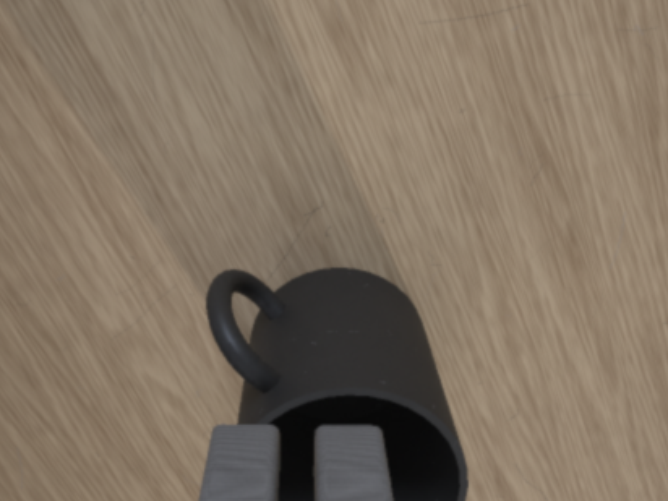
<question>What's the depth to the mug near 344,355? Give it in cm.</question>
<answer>Its depth is about 26.1 cm.</answer>
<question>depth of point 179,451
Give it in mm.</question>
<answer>It's about 374 mm away.</answer>
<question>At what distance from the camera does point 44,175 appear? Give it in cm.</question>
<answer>Somewhere near 31.3 cm.</answer>
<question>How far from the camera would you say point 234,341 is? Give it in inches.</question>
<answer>9.9 in.</answer>
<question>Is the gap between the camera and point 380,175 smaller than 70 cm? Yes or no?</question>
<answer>yes</answer>
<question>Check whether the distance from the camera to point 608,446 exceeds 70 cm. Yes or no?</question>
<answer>no</answer>
